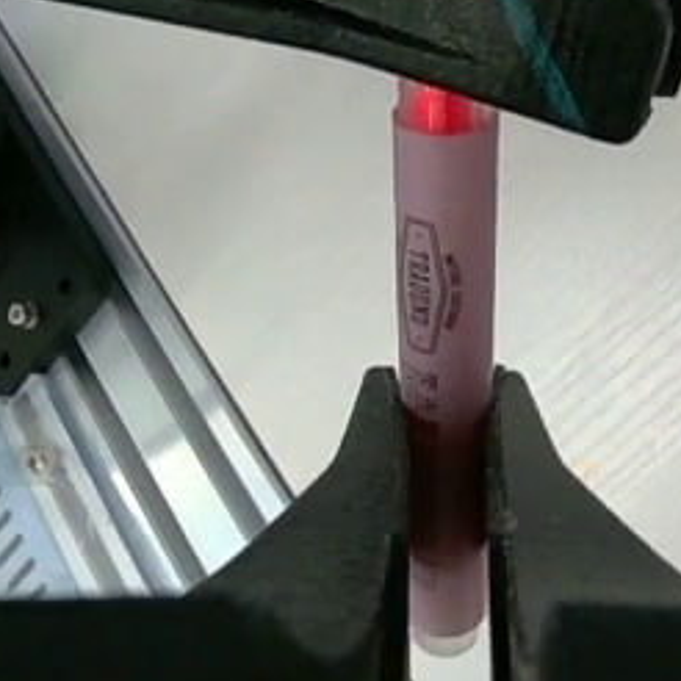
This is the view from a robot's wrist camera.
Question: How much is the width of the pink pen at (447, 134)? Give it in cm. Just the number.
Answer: 1.0

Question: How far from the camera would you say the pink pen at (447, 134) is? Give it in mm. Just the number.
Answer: 104

